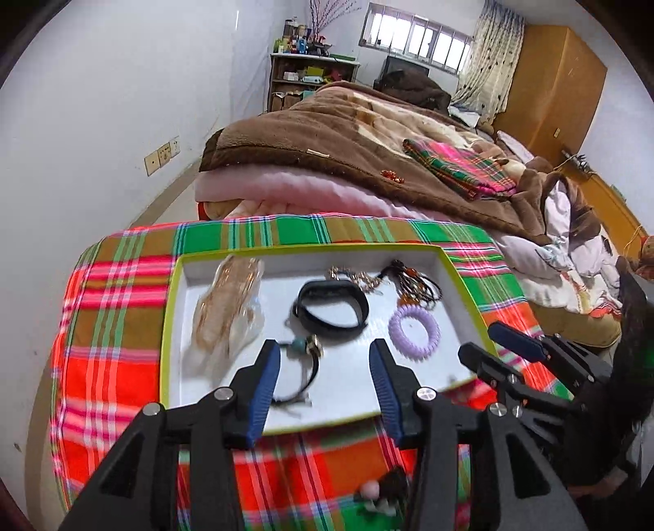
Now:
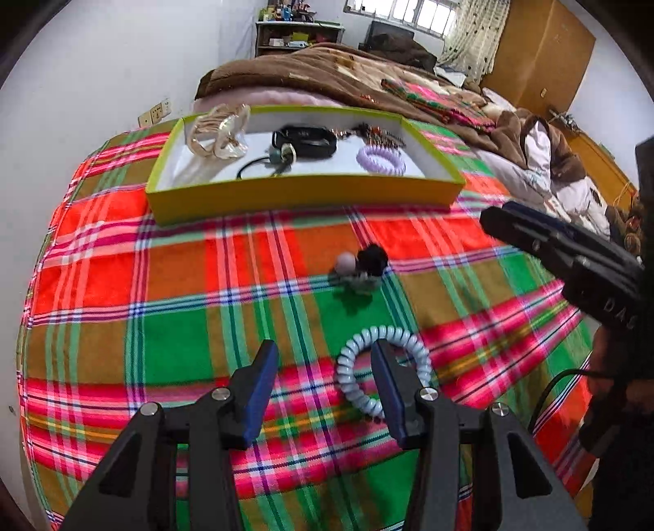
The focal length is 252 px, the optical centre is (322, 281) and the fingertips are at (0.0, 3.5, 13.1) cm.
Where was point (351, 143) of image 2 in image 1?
[383, 295]
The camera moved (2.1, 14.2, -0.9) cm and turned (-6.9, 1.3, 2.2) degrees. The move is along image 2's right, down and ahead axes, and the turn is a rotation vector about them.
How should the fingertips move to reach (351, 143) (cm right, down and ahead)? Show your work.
Match in image 1: (383, 295)
Lens distortion: too large to triangulate
Estimated depth ≈ 26.0 cm
Right of the camera ≈ 3.4 cm
Down from the camera ≈ -16.1 cm
From the fingertips = (right, down, depth) - fingertips = (3.4, -16.1, 26.0) - (0.0, 3.5, 13.1) = (3.4, -19.6, 12.9) cm
Would closing now pinch that exact spot? no
